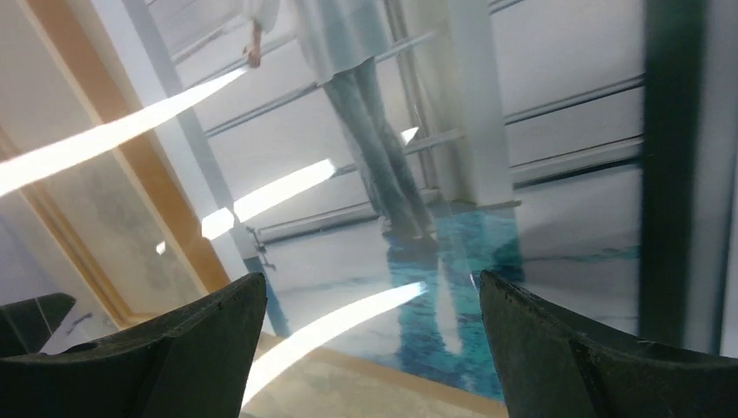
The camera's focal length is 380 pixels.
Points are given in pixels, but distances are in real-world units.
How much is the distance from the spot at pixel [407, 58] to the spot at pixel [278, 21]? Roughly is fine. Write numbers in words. Six centimetres
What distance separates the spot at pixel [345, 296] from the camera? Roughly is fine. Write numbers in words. Twenty-two centimetres
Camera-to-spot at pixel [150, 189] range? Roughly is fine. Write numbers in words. Twenty-six centimetres
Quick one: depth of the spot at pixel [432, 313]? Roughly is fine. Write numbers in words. Nineteen centimetres
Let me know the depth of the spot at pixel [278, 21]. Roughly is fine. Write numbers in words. Fifteen centimetres
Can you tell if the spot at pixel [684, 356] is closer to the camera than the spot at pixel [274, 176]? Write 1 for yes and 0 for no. 1
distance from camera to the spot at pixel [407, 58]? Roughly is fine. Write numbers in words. Thirteen centimetres
